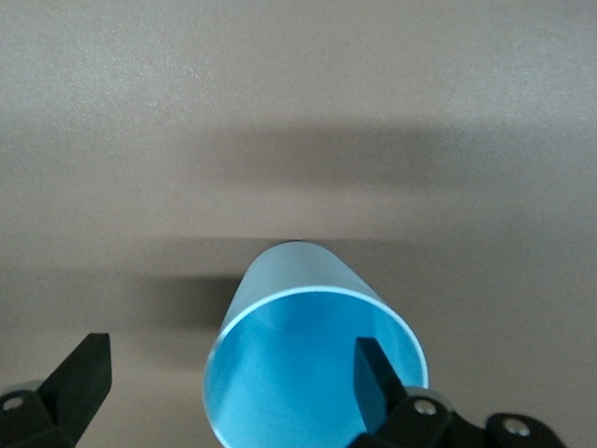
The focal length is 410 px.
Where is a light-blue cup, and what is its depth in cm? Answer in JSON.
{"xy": [278, 379], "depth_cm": 19.0}
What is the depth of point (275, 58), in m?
0.196
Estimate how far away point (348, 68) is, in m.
0.197
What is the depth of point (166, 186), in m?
0.209
